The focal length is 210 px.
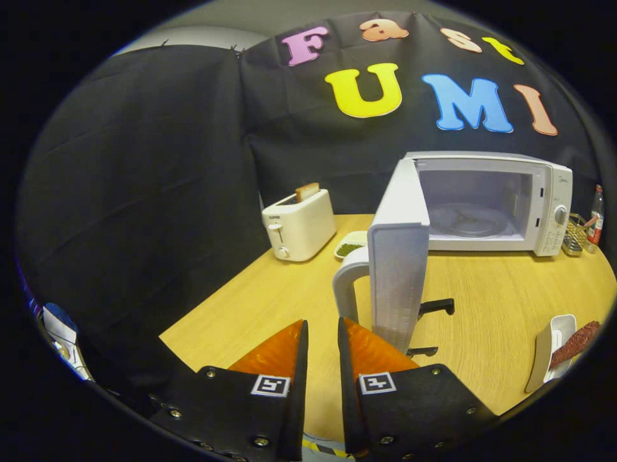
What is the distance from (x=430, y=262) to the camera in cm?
39.0

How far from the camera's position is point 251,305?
1.386 ft

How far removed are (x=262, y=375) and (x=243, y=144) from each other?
1018mm

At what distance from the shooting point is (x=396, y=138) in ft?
2.241

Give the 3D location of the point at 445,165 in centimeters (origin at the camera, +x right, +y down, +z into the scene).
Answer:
(25.1, -14.5, 31.5)

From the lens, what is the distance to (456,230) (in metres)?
0.415

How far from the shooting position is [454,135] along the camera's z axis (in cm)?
56.8

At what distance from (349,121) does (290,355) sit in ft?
2.876

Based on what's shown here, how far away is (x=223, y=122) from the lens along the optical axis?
0.769 m

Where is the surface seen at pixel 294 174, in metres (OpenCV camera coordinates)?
(-0.065, -0.291, 0.919)

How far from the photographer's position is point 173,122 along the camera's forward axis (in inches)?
23.46

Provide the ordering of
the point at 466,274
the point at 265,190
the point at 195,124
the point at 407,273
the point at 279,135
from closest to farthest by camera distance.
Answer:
1. the point at 407,273
2. the point at 466,274
3. the point at 195,124
4. the point at 279,135
5. the point at 265,190

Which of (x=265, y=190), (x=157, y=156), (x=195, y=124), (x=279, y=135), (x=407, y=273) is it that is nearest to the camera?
(x=407, y=273)

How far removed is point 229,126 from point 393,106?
2.294 ft

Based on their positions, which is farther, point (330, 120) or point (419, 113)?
point (330, 120)

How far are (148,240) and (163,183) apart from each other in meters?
0.245

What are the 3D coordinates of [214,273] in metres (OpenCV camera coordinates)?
(-0.401, 0.202, 0.813)

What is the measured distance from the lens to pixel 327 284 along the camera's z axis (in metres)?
0.431

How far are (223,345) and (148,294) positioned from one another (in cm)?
51.9

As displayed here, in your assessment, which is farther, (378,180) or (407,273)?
(378,180)

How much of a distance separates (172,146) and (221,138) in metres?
0.231

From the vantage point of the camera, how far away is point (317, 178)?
0.883 metres

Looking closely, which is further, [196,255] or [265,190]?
[265,190]
